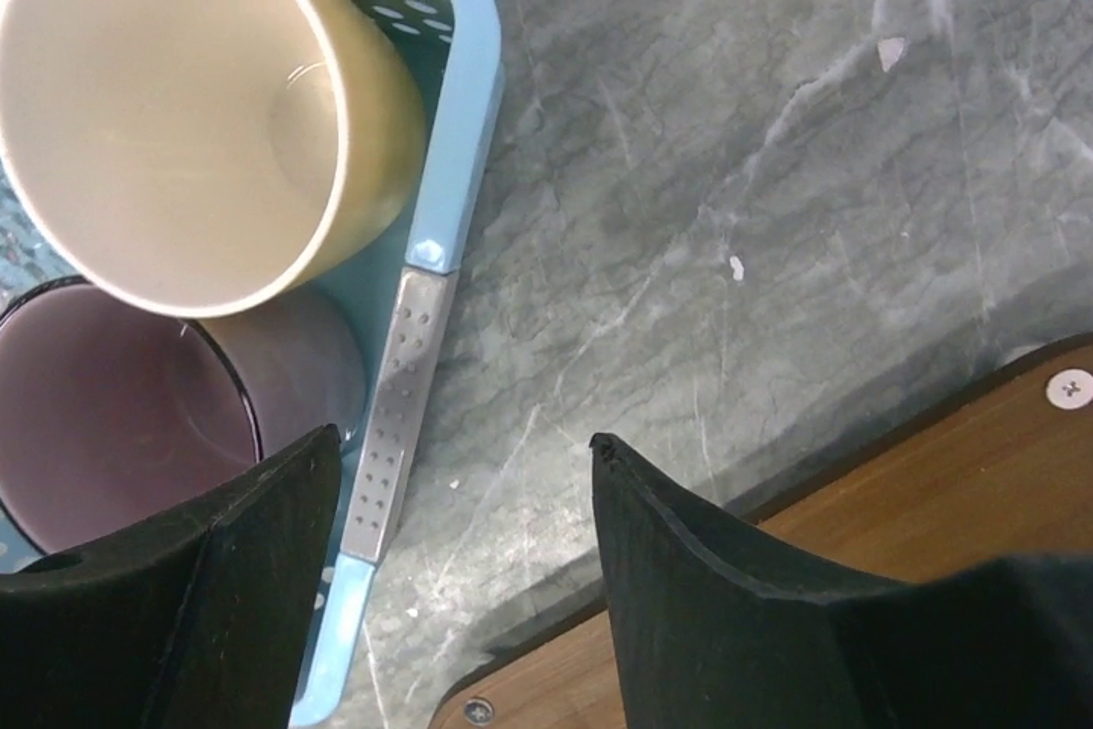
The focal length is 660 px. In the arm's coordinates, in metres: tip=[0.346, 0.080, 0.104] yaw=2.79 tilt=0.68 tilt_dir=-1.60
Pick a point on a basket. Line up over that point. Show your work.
Basket: pixel (409, 365)
Going straight down, the gripper lands at: (536, 355)
Offset right in the picture ≈ -0.015 m
Offset up in the picture ≈ 0.015 m
Picture right, in the arm's axes = (cos(yaw), sin(yaw)) = (cos(2.79), sin(2.79)) = (-0.939, 0.344)
Picture up, in the arm's axes = (-sin(yaw), cos(yaw)) = (-0.344, -0.939)
Move = offset right * picture right + offset up * picture up = -0.015 * (-0.939, 0.344) + 0.015 * (-0.344, -0.939) = (0.009, -0.019) m
Goal = tip + move = (0.346, 0.080) + (0.009, -0.019) = (0.355, 0.061) m
Distance to move = sqrt(0.009^2 + (-0.019)^2) = 0.021 m
Lined up before the move (within 0.02 m)? 0.021 >= 0.02, so no
